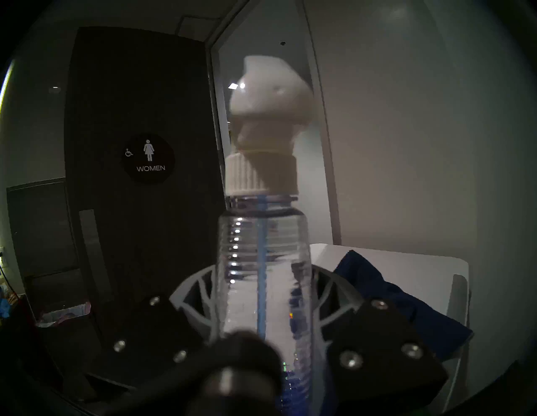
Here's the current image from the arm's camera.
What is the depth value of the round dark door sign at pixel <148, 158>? Its depth is about 111.8 cm.
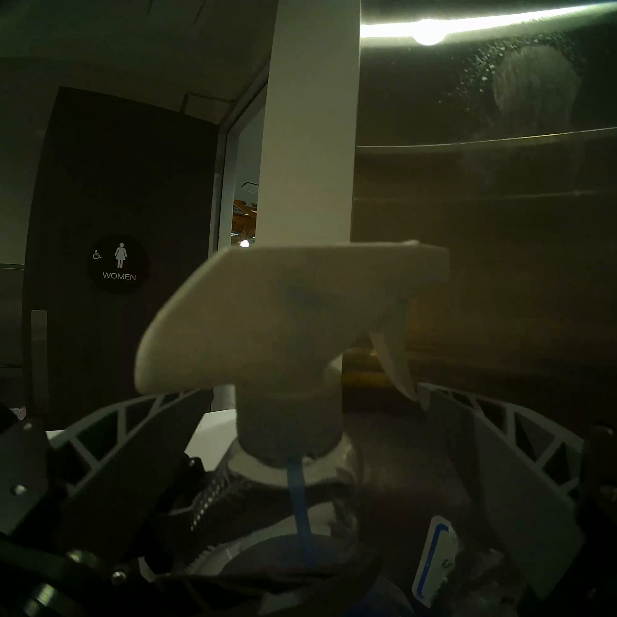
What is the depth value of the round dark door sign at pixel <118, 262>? Its depth is about 143.7 cm.
